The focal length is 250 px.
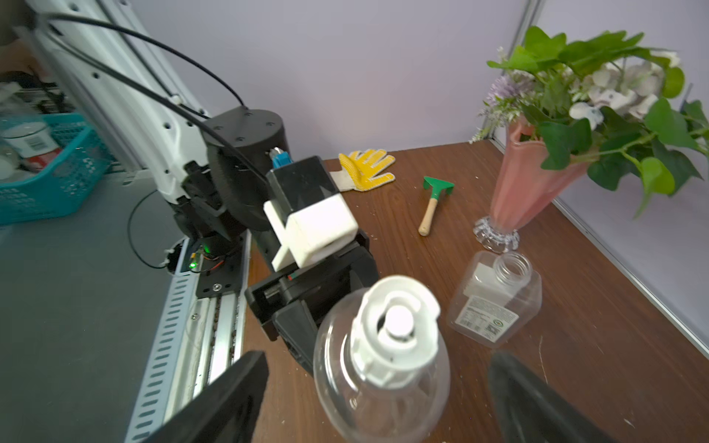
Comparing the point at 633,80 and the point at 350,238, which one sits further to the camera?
the point at 633,80

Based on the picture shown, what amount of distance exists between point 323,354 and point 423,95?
725 mm

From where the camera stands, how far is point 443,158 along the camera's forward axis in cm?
72.7

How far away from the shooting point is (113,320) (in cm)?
40.6

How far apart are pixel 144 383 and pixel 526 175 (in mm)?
626

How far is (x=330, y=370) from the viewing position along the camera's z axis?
10.9 cm

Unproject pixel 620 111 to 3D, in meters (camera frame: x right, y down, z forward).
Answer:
(0.295, -0.122, 0.289)

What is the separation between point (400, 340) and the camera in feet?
0.266

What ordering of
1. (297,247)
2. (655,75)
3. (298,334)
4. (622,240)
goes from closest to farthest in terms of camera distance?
1. (297,247)
2. (298,334)
3. (655,75)
4. (622,240)

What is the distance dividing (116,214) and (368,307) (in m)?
0.732

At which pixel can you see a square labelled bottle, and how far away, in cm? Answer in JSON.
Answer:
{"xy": [495, 303], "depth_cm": 31.6}

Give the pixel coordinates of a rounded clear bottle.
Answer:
(383, 402)

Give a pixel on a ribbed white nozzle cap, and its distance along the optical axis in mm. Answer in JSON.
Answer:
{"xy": [395, 329], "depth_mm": 80}

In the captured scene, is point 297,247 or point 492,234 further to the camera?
point 492,234

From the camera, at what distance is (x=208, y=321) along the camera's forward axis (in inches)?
16.12

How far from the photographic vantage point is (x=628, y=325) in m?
0.425

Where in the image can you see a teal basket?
(46, 169)

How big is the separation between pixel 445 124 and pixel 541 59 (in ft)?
1.589

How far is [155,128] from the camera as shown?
0.899 ft

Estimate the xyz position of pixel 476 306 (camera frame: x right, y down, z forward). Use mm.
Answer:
(147, 104, 334)

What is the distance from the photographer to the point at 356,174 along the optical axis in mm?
634
